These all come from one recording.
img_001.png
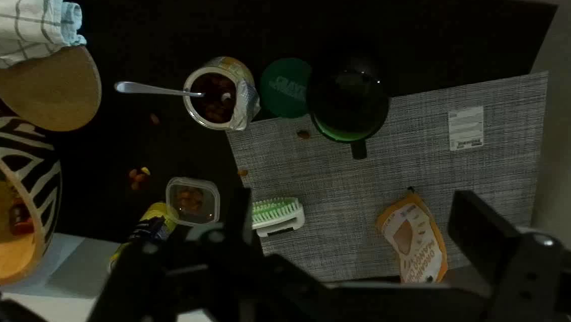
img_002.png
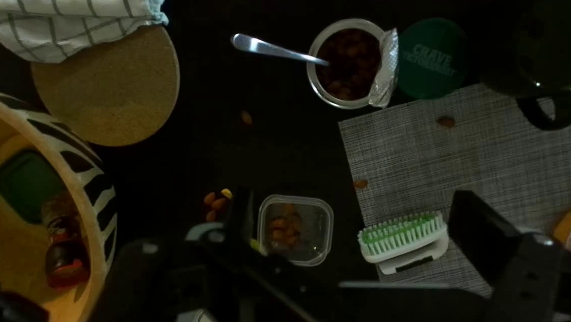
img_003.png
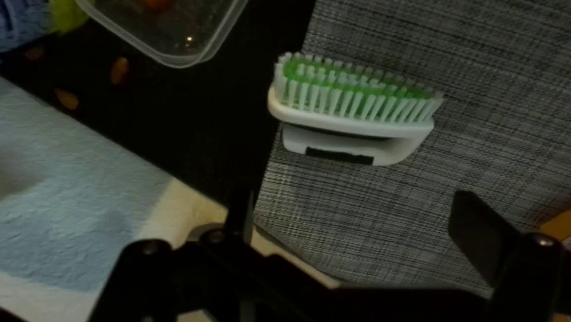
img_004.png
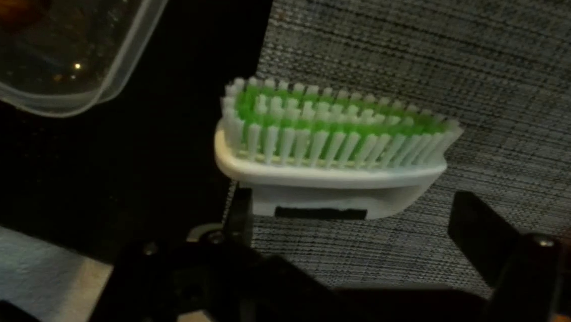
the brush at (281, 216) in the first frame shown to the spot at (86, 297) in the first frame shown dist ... 352 mm
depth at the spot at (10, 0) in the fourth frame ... 136 mm
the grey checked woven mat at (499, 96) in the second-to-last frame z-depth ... 239 mm
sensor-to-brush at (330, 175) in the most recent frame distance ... 150 mm
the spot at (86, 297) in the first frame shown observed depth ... 607 mm
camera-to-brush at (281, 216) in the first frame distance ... 591 mm
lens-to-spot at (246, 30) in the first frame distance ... 493 mm
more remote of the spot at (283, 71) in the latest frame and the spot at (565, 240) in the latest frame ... The spot at (565, 240) in the latest frame
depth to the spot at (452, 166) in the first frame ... 549 mm
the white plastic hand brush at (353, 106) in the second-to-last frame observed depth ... 216 mm
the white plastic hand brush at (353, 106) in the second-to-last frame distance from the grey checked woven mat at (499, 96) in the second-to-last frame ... 101 mm
